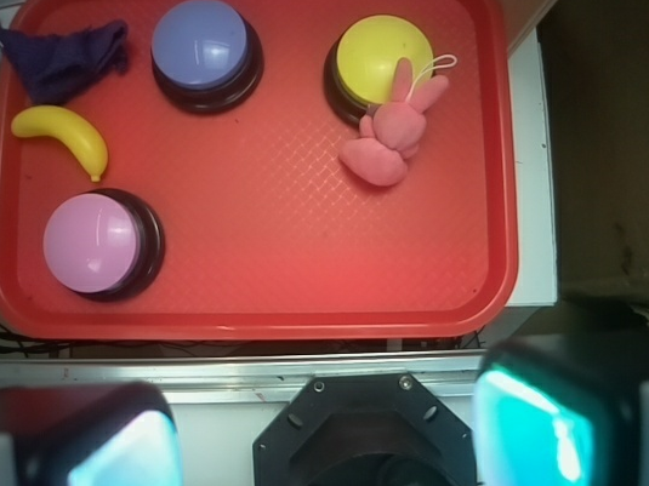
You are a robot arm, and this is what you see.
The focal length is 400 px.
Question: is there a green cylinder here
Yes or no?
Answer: no

